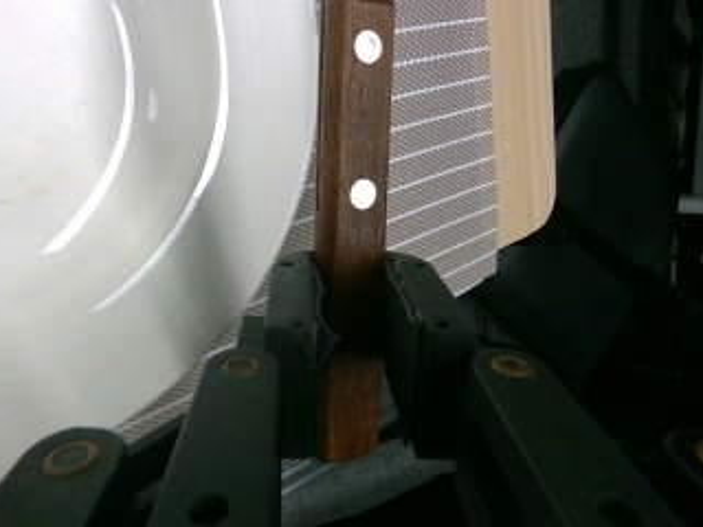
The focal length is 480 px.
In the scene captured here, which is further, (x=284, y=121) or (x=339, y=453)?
(x=284, y=121)

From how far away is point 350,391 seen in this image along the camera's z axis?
98 mm

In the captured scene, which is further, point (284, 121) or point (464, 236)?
point (464, 236)

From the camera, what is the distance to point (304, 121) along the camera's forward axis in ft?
0.47

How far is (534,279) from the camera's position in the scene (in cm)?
68.1

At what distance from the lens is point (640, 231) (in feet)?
2.65

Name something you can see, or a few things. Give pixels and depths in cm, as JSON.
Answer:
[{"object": "handle", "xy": [352, 198], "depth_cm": 9.5}]

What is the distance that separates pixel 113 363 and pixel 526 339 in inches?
26.41

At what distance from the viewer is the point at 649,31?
59.53 inches

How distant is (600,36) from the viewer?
1.38 metres

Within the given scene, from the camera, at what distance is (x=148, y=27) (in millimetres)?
128

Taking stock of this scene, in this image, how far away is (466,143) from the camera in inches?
9.21

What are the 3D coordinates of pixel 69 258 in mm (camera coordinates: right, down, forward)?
(-79, -2, 127)

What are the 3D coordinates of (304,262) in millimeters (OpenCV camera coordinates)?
(-11, 0, 106)

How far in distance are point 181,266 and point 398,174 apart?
11.4cm

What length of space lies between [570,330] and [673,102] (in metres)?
1.27

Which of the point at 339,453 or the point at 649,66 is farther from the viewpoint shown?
the point at 649,66

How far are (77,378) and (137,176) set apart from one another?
5.8 cm
